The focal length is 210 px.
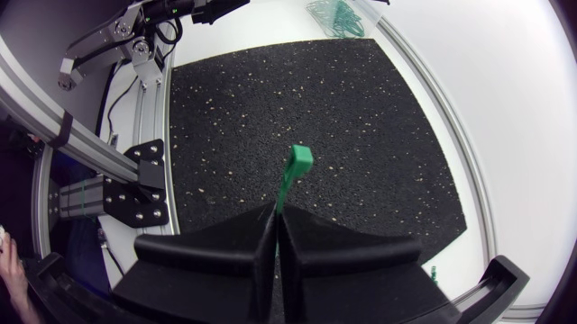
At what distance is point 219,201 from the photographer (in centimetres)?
32.9

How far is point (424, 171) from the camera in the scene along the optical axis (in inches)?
14.29

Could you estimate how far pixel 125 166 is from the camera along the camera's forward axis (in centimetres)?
23.0

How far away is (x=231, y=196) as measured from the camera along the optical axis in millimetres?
333

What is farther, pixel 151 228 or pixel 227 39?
pixel 227 39

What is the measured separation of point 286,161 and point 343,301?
0.329 meters

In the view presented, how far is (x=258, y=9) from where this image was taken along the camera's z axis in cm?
57.3

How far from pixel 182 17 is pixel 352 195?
777 mm

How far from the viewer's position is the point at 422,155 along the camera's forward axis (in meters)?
0.377

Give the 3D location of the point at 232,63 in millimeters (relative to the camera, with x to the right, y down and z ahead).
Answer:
(-114, -211, 447)

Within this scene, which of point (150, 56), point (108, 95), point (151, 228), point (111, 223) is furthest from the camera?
point (108, 95)

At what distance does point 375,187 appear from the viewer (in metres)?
0.347

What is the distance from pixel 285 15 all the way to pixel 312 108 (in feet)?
1.272

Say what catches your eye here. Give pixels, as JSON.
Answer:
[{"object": "green cable tie", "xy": [296, 164]}]

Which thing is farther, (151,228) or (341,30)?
(341,30)

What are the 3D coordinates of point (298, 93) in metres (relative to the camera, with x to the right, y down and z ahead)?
(0.039, -0.124, 0.418)

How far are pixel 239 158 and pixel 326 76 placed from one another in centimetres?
27.0

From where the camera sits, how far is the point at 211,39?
0.502 meters
